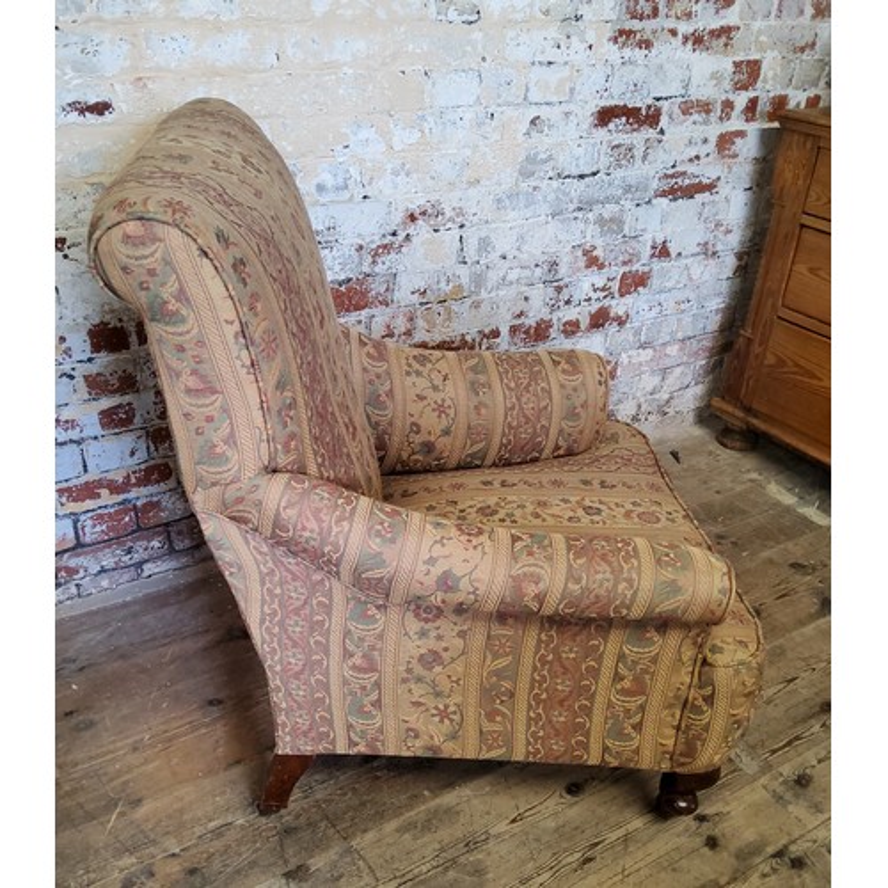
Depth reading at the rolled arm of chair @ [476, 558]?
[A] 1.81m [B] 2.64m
[A] 1.81m
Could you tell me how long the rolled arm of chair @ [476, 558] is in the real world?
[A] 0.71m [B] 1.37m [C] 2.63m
[A] 0.71m
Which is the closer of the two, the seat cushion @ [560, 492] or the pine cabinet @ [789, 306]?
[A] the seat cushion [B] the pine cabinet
[A] the seat cushion
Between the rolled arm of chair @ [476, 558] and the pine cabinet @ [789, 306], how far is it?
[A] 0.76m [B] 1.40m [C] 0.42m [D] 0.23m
[B] 1.40m
